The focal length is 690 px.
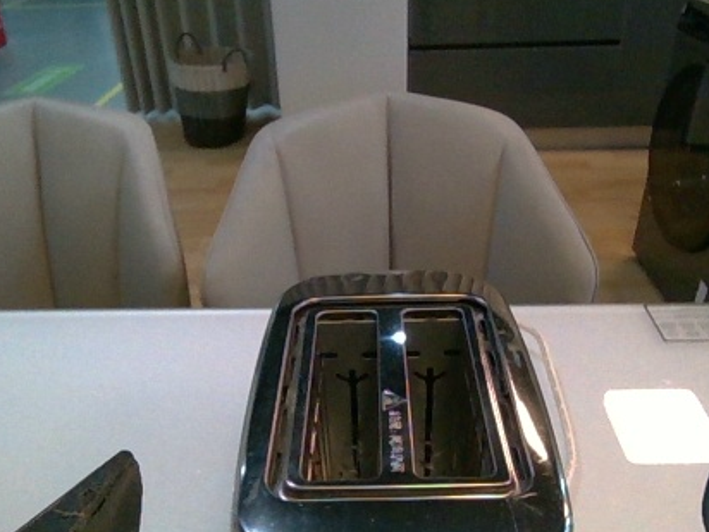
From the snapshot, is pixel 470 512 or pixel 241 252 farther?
pixel 241 252

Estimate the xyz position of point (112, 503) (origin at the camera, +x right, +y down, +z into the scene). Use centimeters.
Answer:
(-3.1, 3.1, 8.6)

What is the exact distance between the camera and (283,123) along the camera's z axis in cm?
90.9

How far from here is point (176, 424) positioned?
24.50 inches

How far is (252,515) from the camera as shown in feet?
0.933

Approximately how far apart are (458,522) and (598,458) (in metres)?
0.345

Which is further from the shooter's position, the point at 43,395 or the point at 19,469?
the point at 43,395

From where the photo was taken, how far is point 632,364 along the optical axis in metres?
0.687

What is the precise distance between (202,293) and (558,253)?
1.460 ft

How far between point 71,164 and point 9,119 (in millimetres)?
106

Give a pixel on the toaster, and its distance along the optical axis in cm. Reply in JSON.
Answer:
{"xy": [400, 489], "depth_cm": 29.2}

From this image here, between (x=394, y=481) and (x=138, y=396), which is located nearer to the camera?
(x=394, y=481)

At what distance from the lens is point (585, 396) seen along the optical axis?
0.644 meters

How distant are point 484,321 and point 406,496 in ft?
0.505

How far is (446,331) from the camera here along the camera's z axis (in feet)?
1.410

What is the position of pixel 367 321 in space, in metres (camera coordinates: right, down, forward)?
(0.008, 0.035, 0.425)

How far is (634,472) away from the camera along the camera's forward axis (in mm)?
557

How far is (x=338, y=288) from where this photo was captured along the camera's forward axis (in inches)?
17.65
